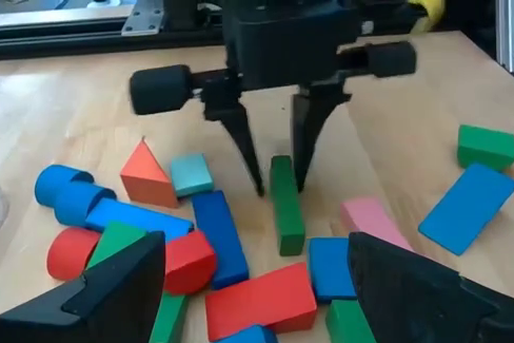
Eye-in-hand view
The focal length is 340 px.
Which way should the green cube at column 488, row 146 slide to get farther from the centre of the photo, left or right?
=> right
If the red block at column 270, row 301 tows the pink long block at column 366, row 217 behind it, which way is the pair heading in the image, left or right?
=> left
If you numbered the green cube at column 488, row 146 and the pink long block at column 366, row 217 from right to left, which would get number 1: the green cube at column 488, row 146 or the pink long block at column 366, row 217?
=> the green cube
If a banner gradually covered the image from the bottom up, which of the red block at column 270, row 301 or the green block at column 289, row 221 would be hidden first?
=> the red block
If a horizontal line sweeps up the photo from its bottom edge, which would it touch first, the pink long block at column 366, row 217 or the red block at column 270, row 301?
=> the red block
